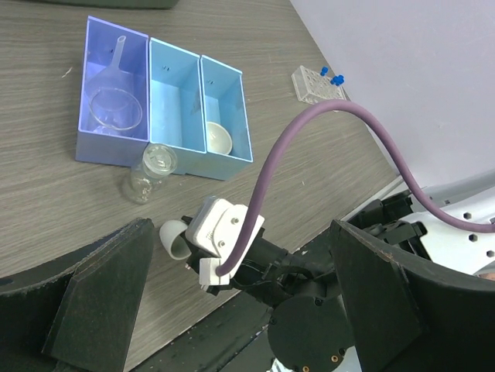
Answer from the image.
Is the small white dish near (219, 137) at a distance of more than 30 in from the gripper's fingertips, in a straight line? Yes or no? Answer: no
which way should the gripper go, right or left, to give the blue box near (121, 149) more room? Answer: right
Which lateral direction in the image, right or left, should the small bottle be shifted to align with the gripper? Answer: right
